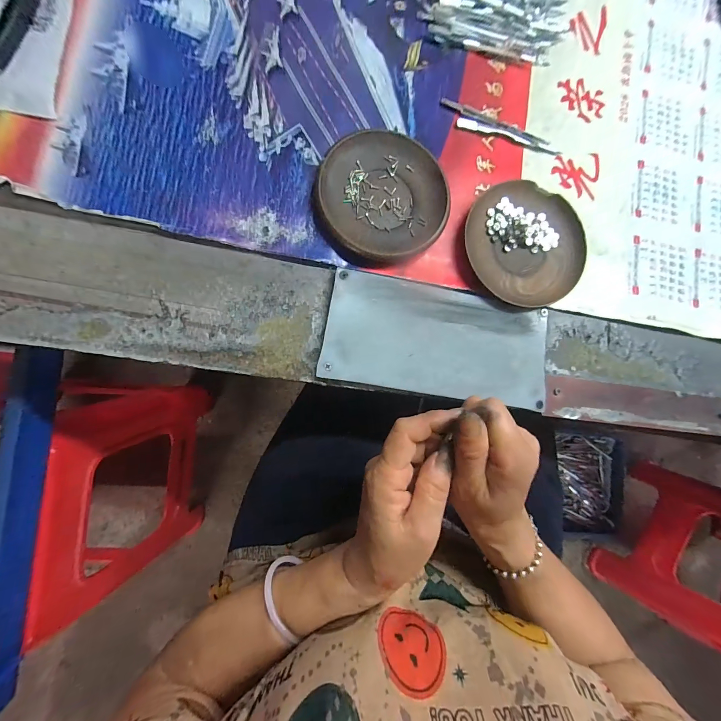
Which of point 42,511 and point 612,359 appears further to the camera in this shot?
point 42,511

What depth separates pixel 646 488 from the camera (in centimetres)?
98.5

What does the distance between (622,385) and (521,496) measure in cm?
17.4

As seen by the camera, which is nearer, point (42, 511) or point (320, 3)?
point (320, 3)

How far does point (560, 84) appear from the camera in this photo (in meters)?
0.340

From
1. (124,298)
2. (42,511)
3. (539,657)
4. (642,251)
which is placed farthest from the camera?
(42,511)

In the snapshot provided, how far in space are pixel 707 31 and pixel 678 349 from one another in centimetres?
37.5

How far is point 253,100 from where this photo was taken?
11.42 inches

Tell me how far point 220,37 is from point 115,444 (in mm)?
615

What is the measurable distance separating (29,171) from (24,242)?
0.179ft

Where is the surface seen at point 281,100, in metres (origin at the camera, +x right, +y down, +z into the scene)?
(-0.070, -0.229, 0.293)

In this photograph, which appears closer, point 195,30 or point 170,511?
point 195,30

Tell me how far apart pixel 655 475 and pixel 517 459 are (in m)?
1.093

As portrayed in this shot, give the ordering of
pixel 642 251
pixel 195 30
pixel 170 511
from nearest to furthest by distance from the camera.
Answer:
1. pixel 195 30
2. pixel 642 251
3. pixel 170 511

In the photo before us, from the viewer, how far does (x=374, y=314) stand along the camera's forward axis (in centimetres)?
28.2

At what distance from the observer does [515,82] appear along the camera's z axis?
333 millimetres

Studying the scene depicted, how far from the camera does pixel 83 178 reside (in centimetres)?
26.3

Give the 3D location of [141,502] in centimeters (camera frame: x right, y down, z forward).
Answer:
(-55.7, 36.1, 84.6)

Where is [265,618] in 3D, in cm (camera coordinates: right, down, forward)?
(-7.1, 19.5, 25.1)

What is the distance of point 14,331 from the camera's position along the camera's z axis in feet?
0.809

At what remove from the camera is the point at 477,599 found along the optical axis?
282 millimetres

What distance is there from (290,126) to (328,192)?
0.075 meters

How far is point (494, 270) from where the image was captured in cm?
30.2
